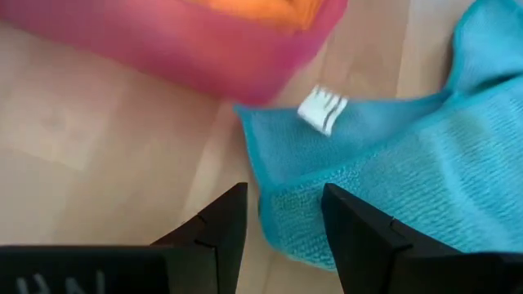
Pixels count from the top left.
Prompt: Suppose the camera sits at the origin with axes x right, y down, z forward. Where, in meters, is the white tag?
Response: (0.031, -0.023, 0.138)

